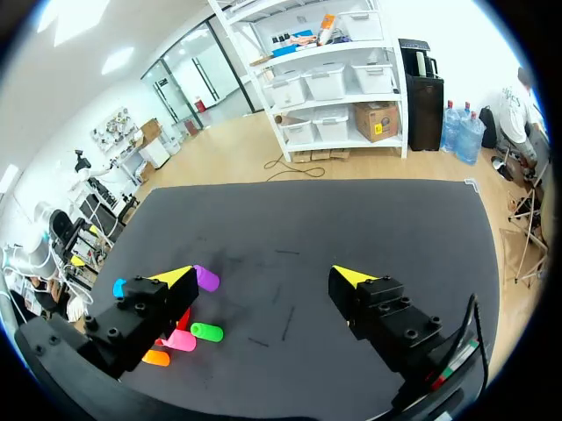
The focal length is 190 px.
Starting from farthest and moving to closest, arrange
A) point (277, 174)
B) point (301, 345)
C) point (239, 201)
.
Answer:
1. point (277, 174)
2. point (239, 201)
3. point (301, 345)

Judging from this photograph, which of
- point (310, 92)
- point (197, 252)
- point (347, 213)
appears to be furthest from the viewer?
point (310, 92)

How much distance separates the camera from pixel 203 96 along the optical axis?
11.316ft

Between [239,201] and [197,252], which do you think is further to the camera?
[239,201]

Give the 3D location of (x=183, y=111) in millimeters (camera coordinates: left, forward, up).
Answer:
(2085, 3713, 2243)

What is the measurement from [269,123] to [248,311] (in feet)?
9.134

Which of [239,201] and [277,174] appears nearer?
[239,201]

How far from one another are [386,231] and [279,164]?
5.340 ft

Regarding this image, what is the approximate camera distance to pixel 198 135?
381.3 cm

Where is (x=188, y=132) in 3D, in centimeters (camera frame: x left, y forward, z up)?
(201.9, 405.0, 178.9)

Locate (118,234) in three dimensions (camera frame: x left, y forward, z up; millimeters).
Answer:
(1668, 1534, -330)

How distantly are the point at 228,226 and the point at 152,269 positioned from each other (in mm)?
260

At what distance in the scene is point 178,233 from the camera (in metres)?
0.464

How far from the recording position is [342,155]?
4.868 ft

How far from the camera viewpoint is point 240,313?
10.43 inches

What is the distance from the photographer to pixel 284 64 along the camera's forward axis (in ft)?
4.564

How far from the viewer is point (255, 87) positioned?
125.6cm

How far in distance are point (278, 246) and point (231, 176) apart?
70.48 inches

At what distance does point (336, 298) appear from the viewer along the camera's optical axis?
94mm

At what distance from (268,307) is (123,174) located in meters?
4.201

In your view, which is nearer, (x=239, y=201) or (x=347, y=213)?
(x=347, y=213)

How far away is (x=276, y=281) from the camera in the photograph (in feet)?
0.933

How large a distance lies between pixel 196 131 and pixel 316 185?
4.335m
